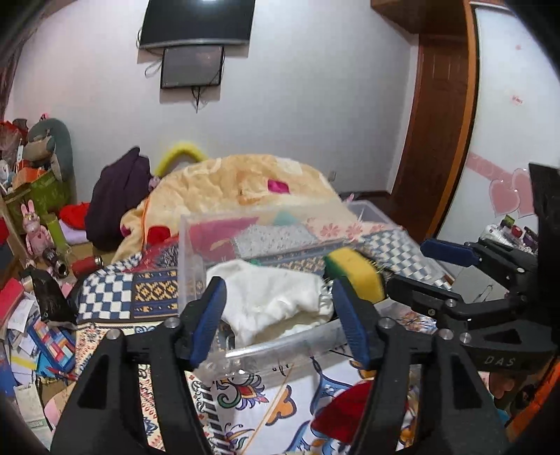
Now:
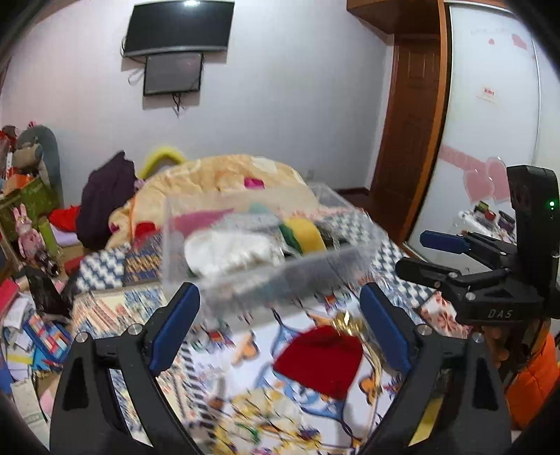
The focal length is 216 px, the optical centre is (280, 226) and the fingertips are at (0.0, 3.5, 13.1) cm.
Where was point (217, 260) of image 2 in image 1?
[252, 310]
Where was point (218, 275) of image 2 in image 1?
[254, 334]
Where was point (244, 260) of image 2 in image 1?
[286, 313]
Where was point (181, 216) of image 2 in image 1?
[200, 224]
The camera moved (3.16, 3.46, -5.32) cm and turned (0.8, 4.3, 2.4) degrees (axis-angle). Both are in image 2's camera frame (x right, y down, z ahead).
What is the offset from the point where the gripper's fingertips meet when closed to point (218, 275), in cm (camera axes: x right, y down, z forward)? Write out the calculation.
Match in image 1: (254, 334)
Lens distortion: too large to triangulate
Depth by eye ≈ 17.3 cm
Right of the camera ≈ -5.2 cm
Down from the camera ≈ 4.2 cm
Offset = (right, down, depth) − fingertips = (-5.2, 4.2, 17.3) − (0.0, 3.5, 13.1) = (-5.2, 0.7, 4.2) cm
Between the fingers? no
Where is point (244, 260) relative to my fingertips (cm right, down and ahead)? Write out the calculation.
Match in image 1: (286, 313)
Lens distortion: small
With the camera's turn undone = (286, 313) rotated by (-0.8, -4.3, -2.4) degrees = (273, 317)
Disparity in y = 317 − 260 = 57 px
Pixels from centre = 317 − 226 = 91 px
Depth = (focal length × move down − pixels from centre × move ahead) ÷ disparity = (216 × 3.46 − 91 × (-5.32)) ÷ 57 = (747.36 − (-484.12)) ÷ 57 = 1231.48 ÷ 57 = 21.6 cm
Right of the camera = (x − centre x) × depth ÷ focal length = (244 − 280) × 21.6 ÷ 216 = -3.6 cm
Down from the camera = (y − centre y) × depth ÷ focal length = (260 − 226) × 21.6 ÷ 216 = 3.4 cm
Offset = (right, down, depth) − fingertips = (-3.6, 3.4, 21.6) − (0.0, 3.5, 13.1) = (-3.6, -0.1, 8.5) cm
Between the fingers? no
